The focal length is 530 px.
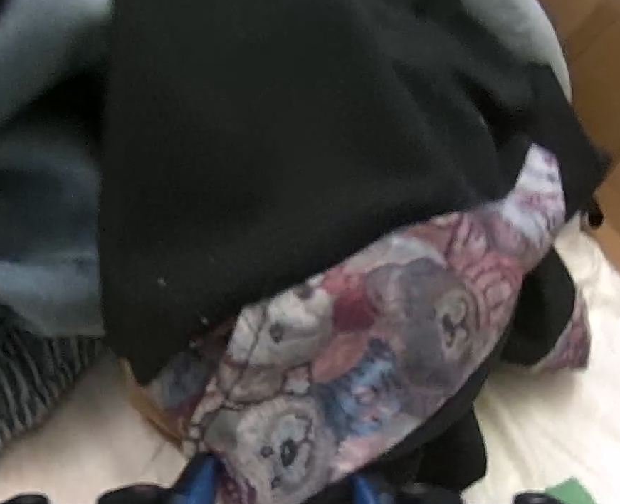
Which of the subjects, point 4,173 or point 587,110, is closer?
point 4,173

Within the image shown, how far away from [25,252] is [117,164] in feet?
0.154

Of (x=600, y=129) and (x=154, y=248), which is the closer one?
(x=154, y=248)

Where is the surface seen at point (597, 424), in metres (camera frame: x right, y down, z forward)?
(0.199, 0.109, 0.306)

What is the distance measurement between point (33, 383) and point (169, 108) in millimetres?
111

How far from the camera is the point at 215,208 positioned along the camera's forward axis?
0.154m

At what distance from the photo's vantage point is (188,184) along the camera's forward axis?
154mm

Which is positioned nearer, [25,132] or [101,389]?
[25,132]

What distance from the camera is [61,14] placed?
143 millimetres

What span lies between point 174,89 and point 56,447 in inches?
5.81

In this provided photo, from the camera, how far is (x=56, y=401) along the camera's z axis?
20.0cm

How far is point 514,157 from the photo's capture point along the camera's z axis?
0.261m

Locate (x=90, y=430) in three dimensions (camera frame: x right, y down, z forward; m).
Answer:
(-0.092, 0.073, 0.197)

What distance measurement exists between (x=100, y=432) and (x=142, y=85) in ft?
0.459

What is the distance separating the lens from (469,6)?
0.382 meters

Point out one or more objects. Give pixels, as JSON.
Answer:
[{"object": "floral garment", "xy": [354, 352]}]

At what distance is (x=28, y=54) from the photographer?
0.139 meters

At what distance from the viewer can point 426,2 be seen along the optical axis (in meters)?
0.351
